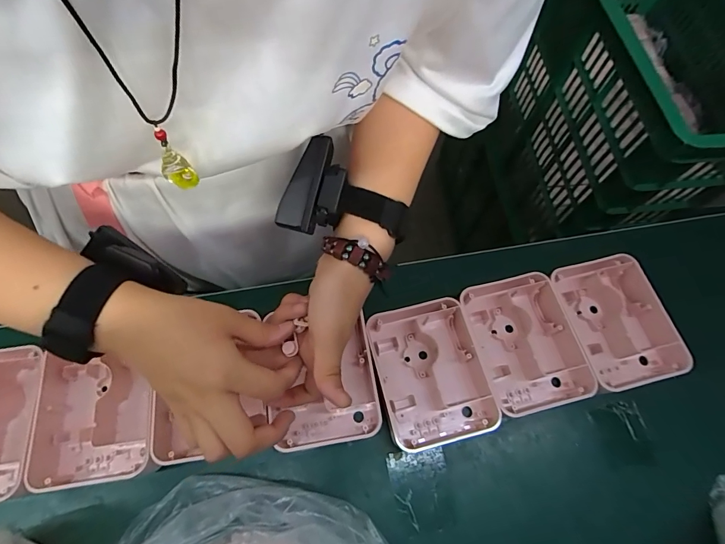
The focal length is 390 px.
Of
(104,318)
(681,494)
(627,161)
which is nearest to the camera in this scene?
(104,318)

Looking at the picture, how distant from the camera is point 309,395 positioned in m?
0.301

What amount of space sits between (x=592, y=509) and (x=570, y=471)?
3.3 cm

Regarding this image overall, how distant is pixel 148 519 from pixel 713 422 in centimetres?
57.0

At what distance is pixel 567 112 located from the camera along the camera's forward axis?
0.637 meters

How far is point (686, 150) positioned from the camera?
16.92 inches

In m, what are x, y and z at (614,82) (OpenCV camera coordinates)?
(0.338, -0.255, 0.524)

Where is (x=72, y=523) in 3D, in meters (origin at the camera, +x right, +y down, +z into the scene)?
(-0.254, 0.220, 0.342)

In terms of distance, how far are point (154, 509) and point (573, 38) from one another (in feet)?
2.647

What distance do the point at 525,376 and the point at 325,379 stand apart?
0.773ft

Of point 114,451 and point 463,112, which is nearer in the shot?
point 463,112

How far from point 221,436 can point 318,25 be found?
0.778 ft

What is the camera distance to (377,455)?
370mm

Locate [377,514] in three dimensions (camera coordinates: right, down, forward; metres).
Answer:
(0.013, 0.217, 0.350)

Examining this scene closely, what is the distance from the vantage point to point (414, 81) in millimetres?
274

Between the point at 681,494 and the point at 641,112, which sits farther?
the point at 641,112

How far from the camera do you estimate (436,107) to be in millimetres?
283

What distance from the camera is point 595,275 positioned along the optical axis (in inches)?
16.38

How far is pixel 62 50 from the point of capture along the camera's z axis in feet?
0.523

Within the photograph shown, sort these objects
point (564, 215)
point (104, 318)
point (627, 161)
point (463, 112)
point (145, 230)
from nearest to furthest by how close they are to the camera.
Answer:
point (104, 318) → point (463, 112) → point (145, 230) → point (627, 161) → point (564, 215)

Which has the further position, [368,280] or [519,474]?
[519,474]

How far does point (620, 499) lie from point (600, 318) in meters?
0.171

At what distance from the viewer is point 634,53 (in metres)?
0.479
